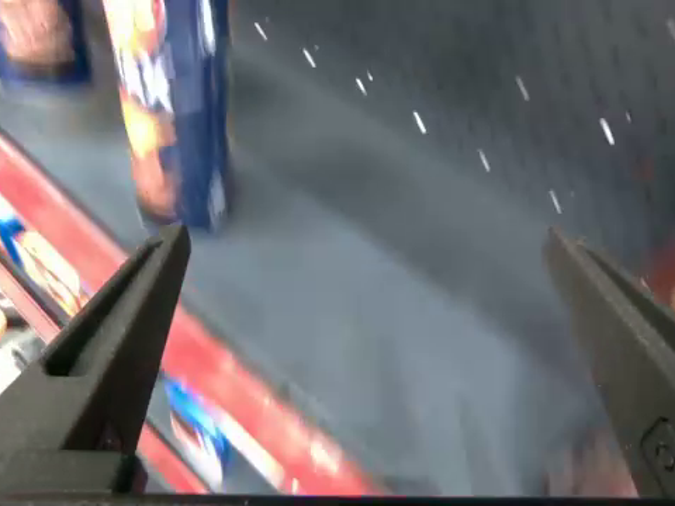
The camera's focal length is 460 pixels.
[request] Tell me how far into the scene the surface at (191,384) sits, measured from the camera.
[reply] Around 30.8 centimetres
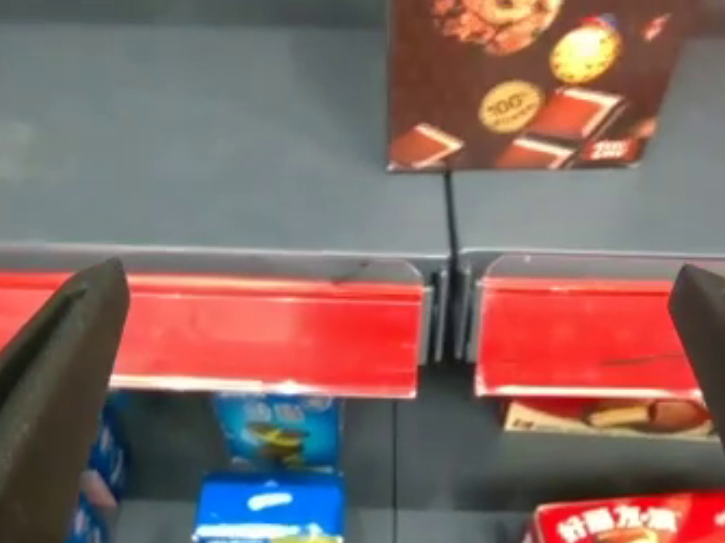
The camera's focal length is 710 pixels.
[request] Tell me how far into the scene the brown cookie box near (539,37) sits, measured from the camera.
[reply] Around 21.6 centimetres
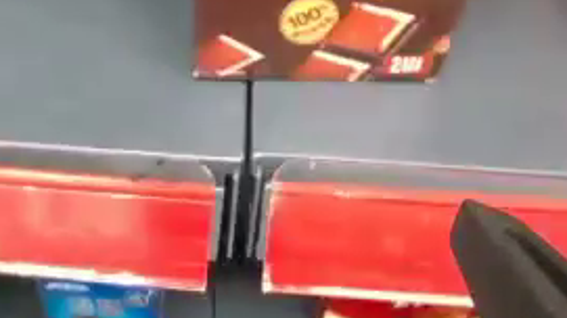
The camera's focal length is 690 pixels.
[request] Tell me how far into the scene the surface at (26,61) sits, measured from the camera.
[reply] Around 26.4 centimetres
